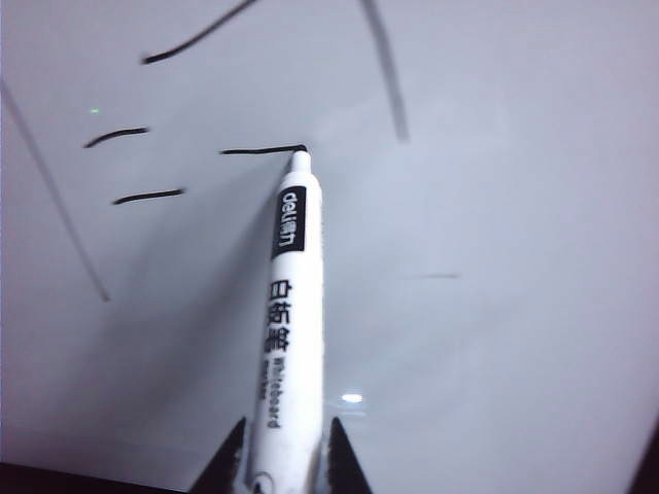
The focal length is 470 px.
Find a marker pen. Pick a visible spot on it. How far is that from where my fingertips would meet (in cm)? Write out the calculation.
Where the fingertips would meet: at (291, 427), depth: about 9.6 cm
Marker pen: at (286, 427), depth: about 9.2 cm
Ahead = object depth - fingertip depth = 9.2 - 9.6 = -0.4 cm
Right of the fingertips: about -0.1 cm
Down from the fingertips: about -0.1 cm
Total distance = sqrt(ahead^2 + right^2 + down^2) = sqrt((-0.4)^2 + (-0.1)^2 + (-0.1)^2) = 0.4 cm
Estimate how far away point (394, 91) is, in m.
0.16
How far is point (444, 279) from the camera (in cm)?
20.4
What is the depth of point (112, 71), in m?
0.17
